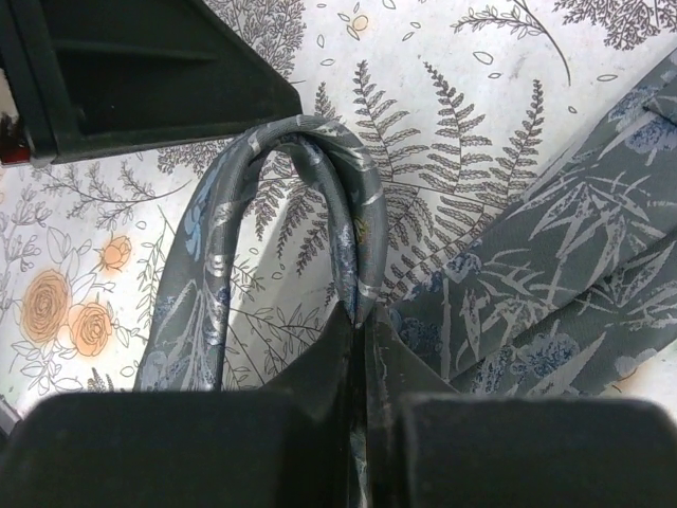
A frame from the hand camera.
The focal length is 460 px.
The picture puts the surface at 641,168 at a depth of 0.126 m.
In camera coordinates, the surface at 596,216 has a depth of 0.129 m.
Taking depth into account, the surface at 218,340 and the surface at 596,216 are 0.110 m apart.
